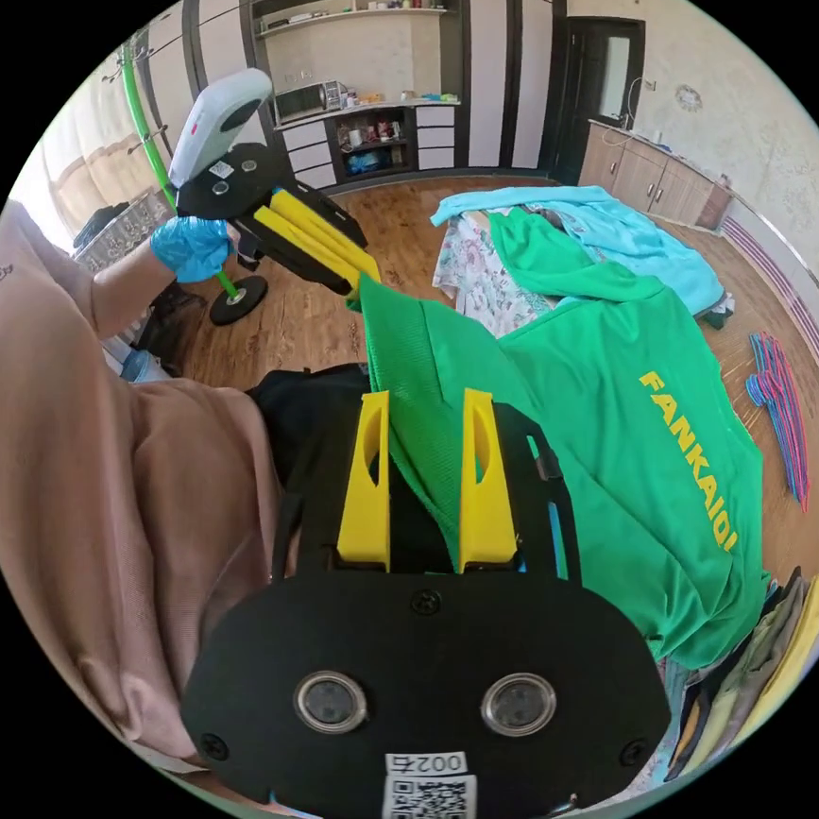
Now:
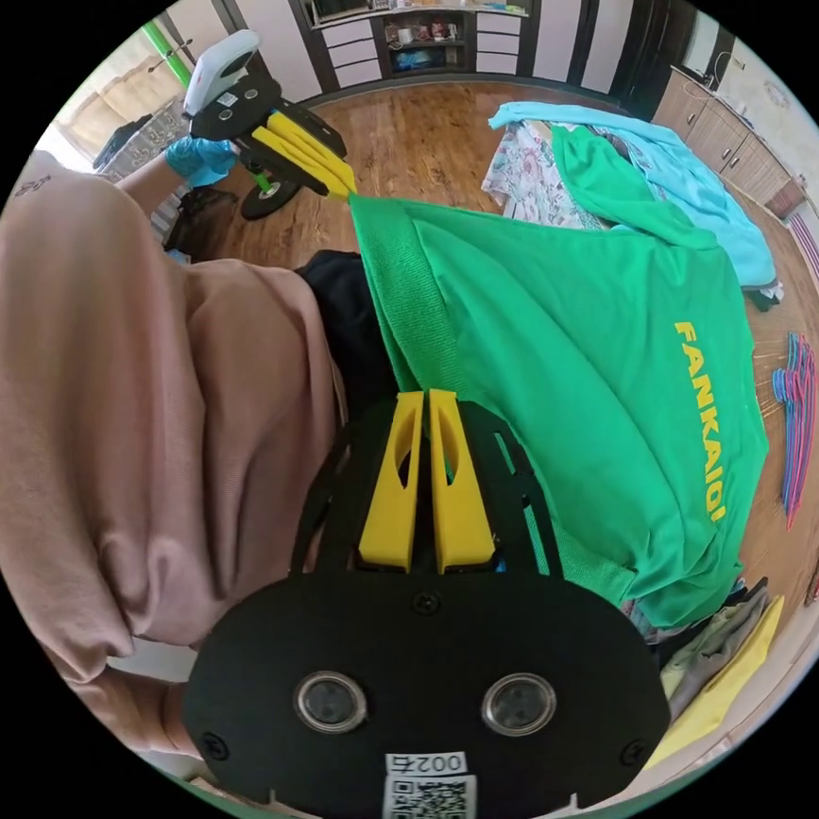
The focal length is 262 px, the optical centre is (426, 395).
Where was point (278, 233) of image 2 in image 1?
[245, 340]
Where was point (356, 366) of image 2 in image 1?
hidden
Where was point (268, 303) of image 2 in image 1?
[214, 435]
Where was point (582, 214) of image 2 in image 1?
[528, 295]
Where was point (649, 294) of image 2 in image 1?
[608, 359]
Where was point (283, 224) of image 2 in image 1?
[250, 331]
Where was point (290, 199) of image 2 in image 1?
[256, 306]
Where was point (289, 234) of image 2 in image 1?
[255, 341]
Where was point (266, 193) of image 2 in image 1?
[234, 299]
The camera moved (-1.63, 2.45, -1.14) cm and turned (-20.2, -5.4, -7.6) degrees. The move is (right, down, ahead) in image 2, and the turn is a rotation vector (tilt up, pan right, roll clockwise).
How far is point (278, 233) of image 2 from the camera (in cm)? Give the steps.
Same point in image 1: (245, 340)
Lens distortion: too large to triangulate
Estimated depth ~ 111.6 cm
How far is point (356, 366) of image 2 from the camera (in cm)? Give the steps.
Same point in image 1: hidden, so can't triangulate
Estimated depth ~ 21.3 cm
